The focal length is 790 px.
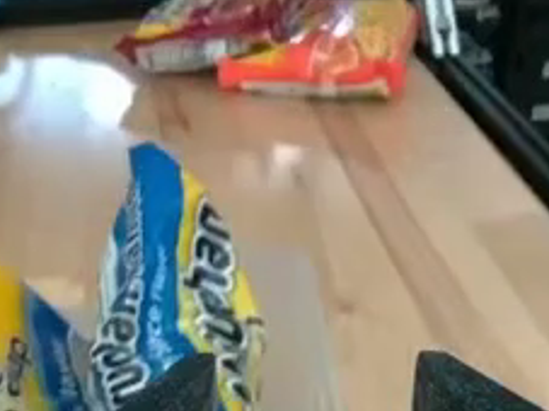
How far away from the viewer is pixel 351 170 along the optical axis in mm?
433

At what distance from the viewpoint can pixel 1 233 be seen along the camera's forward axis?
375 mm

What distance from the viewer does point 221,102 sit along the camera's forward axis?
0.495 m

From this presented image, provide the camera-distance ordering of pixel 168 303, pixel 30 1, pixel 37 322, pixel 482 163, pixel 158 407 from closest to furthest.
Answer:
pixel 158 407
pixel 168 303
pixel 37 322
pixel 482 163
pixel 30 1

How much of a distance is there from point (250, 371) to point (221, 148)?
279 mm

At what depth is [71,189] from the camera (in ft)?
1.343

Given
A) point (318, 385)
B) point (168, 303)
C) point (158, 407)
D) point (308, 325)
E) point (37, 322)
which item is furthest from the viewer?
point (308, 325)

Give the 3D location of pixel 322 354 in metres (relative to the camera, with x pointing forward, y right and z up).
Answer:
(0.314, 0.019, -0.060)

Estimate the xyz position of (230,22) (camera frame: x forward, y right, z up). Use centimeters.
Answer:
(49.5, -2.8, 11.4)

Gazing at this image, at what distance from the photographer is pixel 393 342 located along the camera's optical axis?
1.058 ft

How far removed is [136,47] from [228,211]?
0.163m

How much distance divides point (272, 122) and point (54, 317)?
267mm

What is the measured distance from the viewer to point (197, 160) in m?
0.436

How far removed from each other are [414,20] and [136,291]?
42.4cm

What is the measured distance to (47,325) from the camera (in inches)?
8.80

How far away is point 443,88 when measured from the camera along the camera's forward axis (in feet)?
1.711

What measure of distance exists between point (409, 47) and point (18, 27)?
29.0 centimetres

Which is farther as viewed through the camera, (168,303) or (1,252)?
(1,252)

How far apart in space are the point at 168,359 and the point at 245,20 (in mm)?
361

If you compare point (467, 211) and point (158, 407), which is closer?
point (158, 407)

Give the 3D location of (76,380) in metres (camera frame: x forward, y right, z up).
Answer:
(0.217, -0.056, -0.050)

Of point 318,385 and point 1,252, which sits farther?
point 1,252

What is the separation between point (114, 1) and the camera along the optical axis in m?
0.590
